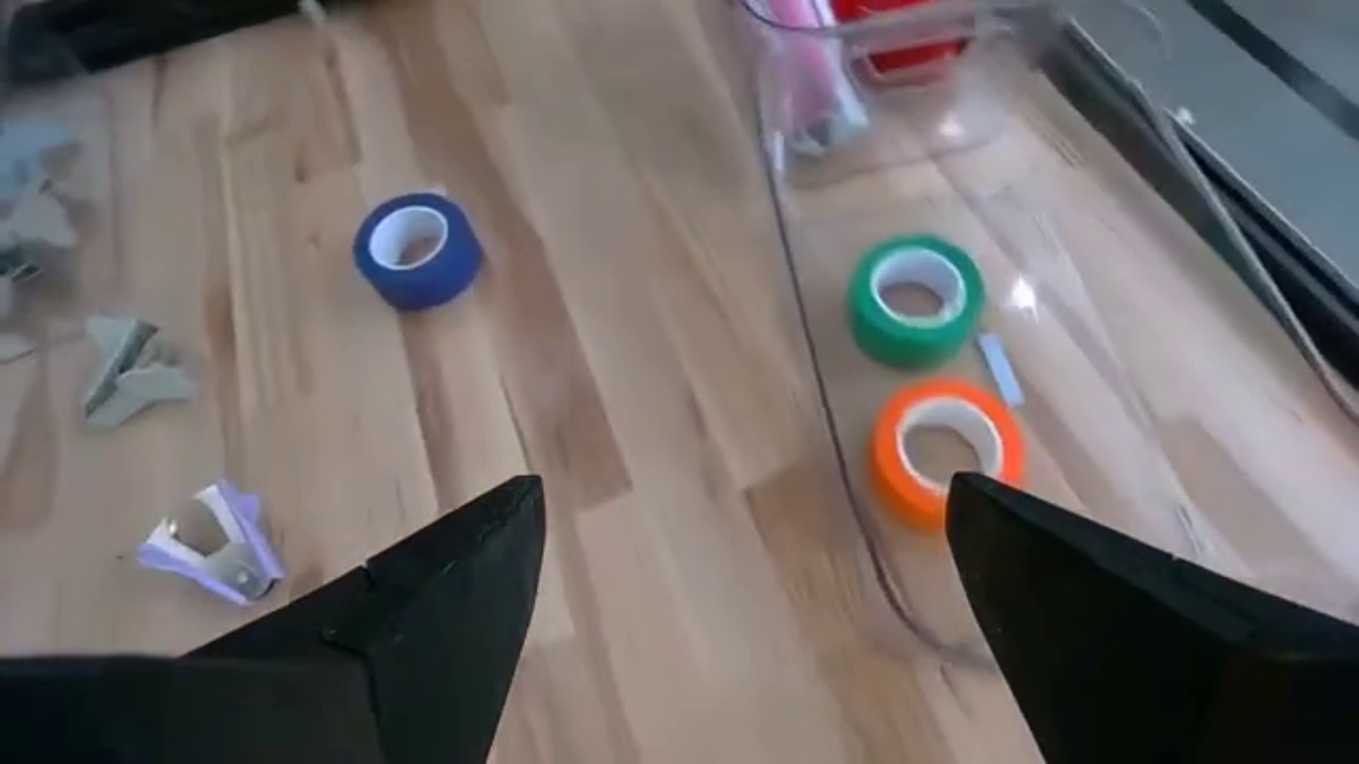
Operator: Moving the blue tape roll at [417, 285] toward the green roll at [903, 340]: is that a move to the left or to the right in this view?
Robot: Right
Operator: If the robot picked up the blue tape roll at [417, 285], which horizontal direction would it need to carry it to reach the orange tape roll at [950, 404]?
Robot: Right
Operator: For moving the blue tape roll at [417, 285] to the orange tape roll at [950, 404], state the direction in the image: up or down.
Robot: Down
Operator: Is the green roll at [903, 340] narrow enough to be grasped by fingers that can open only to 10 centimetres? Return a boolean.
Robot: True
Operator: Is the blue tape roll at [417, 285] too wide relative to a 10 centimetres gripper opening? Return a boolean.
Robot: False
